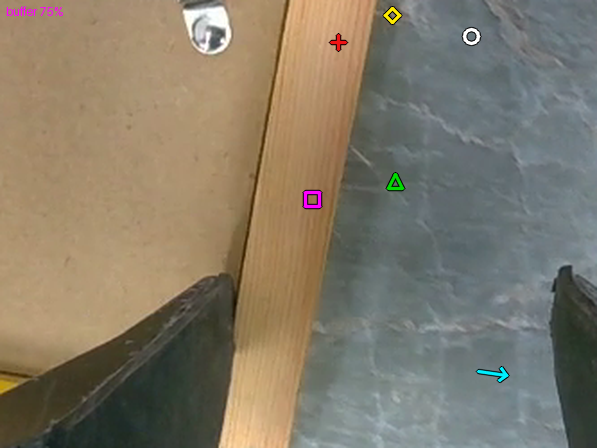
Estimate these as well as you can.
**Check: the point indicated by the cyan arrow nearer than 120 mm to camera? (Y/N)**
N

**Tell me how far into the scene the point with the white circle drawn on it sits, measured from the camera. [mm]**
152 mm

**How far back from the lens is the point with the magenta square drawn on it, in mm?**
162 mm

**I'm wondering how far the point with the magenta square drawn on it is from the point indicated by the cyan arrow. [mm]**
59 mm

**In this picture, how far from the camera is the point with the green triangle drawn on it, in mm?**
161 mm

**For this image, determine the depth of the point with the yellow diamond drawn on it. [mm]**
152 mm

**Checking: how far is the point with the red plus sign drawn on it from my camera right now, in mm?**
152 mm

